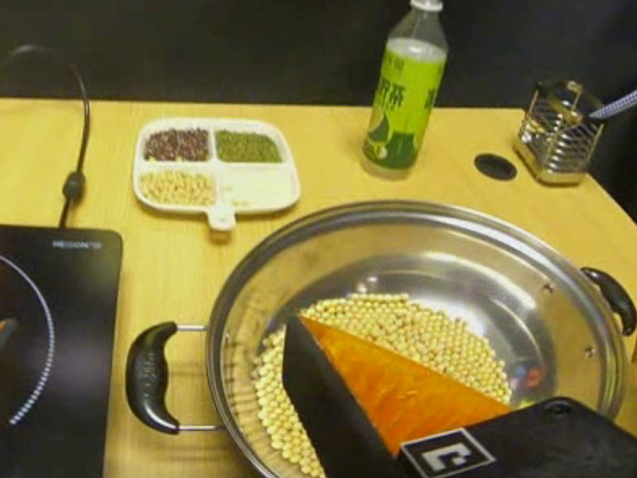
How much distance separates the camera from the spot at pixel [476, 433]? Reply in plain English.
The range from the camera to the spot at pixel [476, 433] is 9.5 cm.
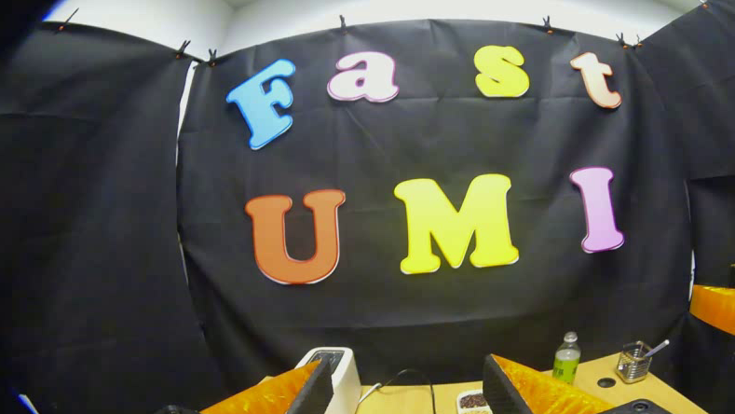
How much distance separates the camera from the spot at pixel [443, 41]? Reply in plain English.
The range from the camera to the spot at pixel [443, 41] is 87.7 cm.
